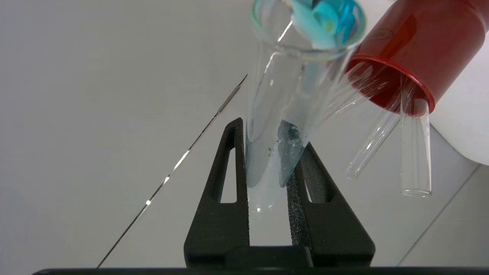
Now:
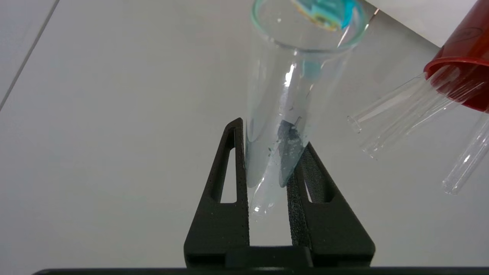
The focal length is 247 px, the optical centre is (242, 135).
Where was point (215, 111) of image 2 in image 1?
[132, 83]
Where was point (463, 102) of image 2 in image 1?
[370, 98]
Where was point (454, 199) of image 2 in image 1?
[354, 182]
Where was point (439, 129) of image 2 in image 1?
[350, 120]
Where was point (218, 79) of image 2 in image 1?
[137, 45]
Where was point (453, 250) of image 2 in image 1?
hidden
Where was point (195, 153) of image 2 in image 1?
[105, 129]
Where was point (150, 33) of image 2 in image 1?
out of view
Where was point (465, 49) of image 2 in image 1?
[379, 48]
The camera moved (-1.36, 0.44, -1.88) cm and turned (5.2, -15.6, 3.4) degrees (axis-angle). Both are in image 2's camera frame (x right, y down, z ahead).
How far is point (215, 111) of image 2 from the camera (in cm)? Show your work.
Match in image 1: (132, 83)
Lens distortion: small
Without the rotation = (132, 83) rotated by (-5.2, 15.6, -3.4) degrees = (204, 113)
Shift in x = 204 − 215 = -11 px
Pixels from centre = 204 − 242 = -38 px
Depth = (focal length × move right − pixels from centre × move ahead) ÷ shift = (247 × (-1.36) − (-38) × (-1.88)) ÷ (-11) = (-335.92 − 71.44) ÷ (-11) = -407.36 ÷ (-11) = 37.0 cm
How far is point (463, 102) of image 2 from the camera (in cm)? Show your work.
Match in image 1: (370, 98)
Lens distortion: small
Without the rotation = (370, 98) rotated by (-5.2, 15.6, -3.4) degrees = (467, 104)
Shift in x = 467 − 463 = 4 px, too small to triangulate
Depth ≈ 22.4 cm
